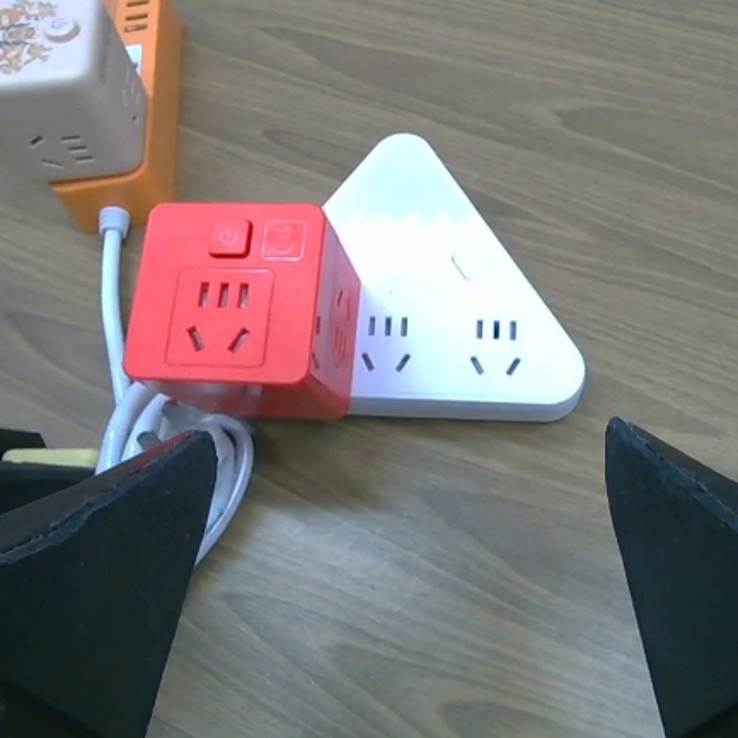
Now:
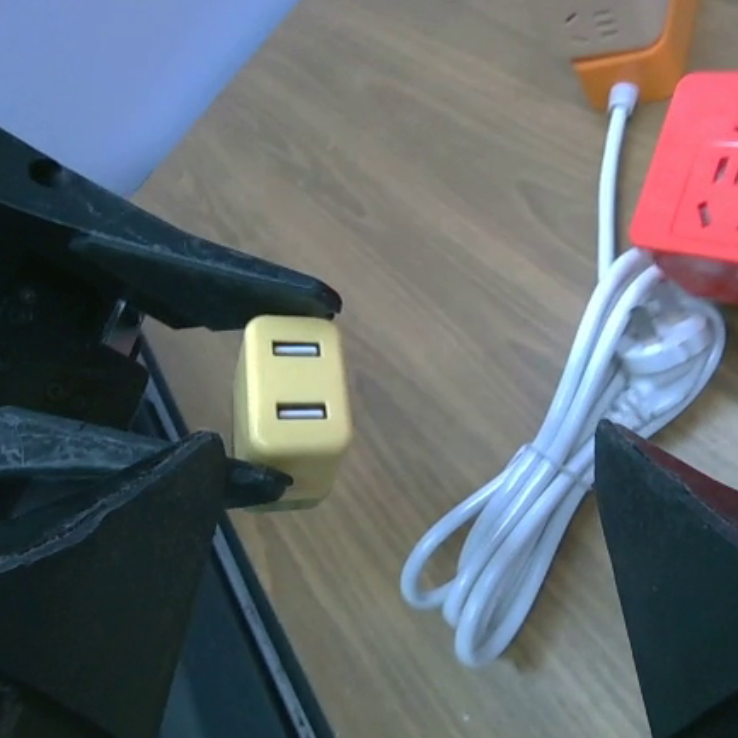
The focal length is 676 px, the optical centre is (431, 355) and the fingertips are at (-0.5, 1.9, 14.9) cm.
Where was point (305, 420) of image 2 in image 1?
out of view
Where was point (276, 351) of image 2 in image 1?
out of view
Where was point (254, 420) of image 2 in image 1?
out of view
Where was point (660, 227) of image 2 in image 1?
[154, 356]
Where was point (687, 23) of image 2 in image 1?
[169, 150]
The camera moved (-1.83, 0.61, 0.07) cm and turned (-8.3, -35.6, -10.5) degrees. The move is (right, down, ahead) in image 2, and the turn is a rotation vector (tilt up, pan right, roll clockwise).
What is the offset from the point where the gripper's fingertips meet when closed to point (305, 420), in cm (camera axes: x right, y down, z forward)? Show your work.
Match in image 1: out of view, so can't triangulate
Depth ≈ 16.6 cm
Right of the camera = (x − centre x) × depth / focal length = (305 − 431) × 16.6 / 676 = -3.1 cm
Down from the camera = (y − centre y) × depth / focal length = (420 − 355) × 16.6 / 676 = 1.6 cm
From the fingertips = (right, down, depth) − fingertips = (-3.1, 1.6, 16.6) − (-0.5, 1.9, 14.9) = (-2.6, -0.3, 1.7) cm
If I closed now, would that point be between the fingertips? maybe
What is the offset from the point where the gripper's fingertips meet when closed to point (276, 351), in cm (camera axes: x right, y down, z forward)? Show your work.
Match in image 1: out of view, so can't triangulate
Depth ≈ 17.2 cm
Right of the camera = (x − centre x) × depth / focal length = (276 − 431) × 17.2 / 676 = -3.9 cm
Down from the camera = (y − centre y) × depth / focal length = (351 − 355) × 17.2 / 676 = -0.1 cm
From the fingertips = (right, down, depth) − fingertips = (-3.9, -0.1, 17.2) − (-0.5, 1.9, 14.9) = (-3.4, -2.0, 2.3) cm
If I closed now, would that point be between the fingertips? no
